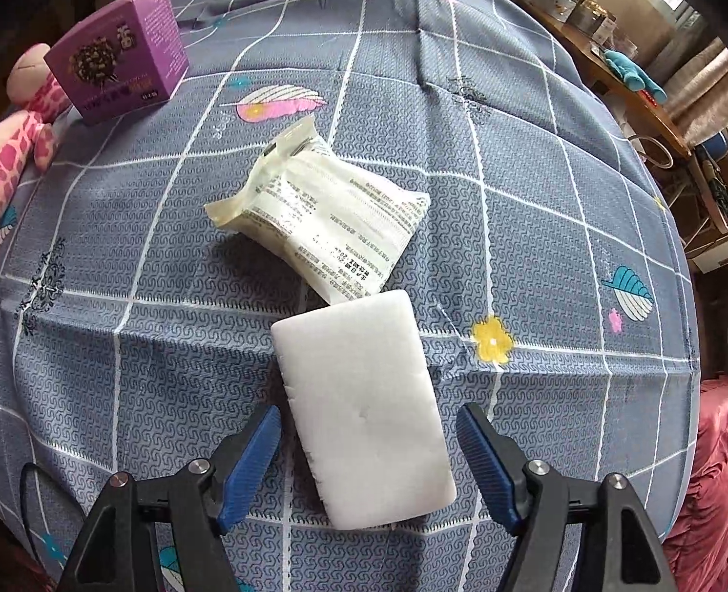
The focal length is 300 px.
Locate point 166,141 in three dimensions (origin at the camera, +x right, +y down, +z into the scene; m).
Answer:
(-0.145, -0.119, 0.165)

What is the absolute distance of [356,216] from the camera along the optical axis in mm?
134

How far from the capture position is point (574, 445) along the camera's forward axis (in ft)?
0.457

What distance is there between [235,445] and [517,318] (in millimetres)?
156

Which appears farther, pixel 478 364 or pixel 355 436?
pixel 478 364

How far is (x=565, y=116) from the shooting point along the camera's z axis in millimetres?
223

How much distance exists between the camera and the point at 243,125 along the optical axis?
17.3cm

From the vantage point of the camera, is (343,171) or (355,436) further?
(343,171)

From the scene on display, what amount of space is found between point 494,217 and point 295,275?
0.127 metres

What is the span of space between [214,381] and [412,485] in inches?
3.97

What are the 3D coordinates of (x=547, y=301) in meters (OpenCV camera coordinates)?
(0.116, 0.001, 0.165)

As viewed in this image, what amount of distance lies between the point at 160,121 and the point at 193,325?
17.9 centimetres

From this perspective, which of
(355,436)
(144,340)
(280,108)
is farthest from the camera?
(280,108)

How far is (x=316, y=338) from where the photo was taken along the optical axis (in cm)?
11.0

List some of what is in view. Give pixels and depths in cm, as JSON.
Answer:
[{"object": "white sponge block", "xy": [365, 413], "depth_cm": 10.4}, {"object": "sealed white packet", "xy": [326, 213], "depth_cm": 13.3}]

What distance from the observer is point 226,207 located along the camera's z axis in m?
0.129

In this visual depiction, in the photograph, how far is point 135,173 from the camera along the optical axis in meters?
0.155

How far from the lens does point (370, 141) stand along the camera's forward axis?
0.595ft
